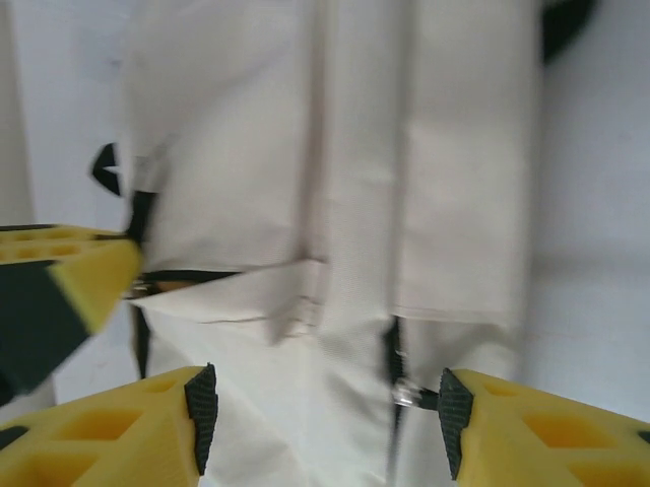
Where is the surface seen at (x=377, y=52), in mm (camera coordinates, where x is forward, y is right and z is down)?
(160, 22, -77)

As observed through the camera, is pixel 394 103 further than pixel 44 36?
No

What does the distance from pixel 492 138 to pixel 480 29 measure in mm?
44

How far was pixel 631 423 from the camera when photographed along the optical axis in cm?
6.6

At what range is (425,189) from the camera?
0.163 metres

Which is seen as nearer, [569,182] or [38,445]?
[38,445]

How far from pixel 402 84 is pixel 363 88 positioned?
0.054 feet

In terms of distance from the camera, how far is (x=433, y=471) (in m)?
0.171

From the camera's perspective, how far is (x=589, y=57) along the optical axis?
173 mm

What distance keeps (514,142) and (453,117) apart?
0.025 metres

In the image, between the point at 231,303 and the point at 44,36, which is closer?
the point at 231,303

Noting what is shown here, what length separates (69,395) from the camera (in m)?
0.598

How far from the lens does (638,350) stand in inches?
6.81

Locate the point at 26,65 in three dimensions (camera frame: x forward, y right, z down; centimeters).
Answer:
(56.5, -42.2, -25.3)

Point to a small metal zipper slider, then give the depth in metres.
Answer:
(406, 392), 0.165 metres

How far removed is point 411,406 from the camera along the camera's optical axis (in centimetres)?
16.5

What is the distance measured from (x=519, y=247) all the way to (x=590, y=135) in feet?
0.222

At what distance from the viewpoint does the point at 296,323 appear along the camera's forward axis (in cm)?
17.9
